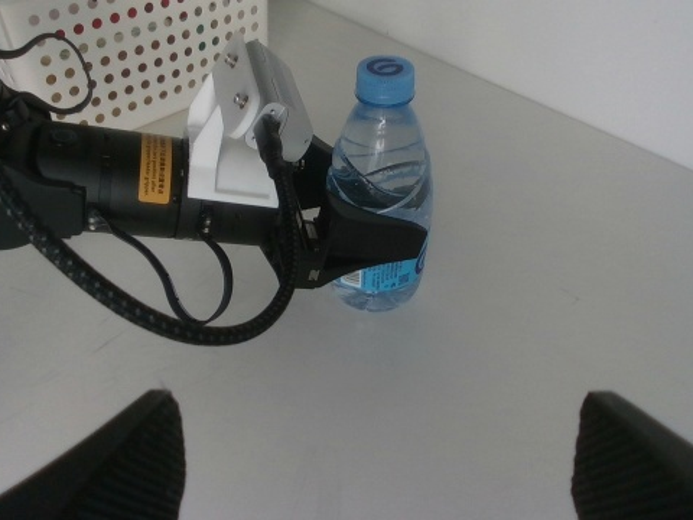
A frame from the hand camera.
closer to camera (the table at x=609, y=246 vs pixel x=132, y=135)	pixel x=132, y=135
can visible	false
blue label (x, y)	x=386, y=279
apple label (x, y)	no apple label visible
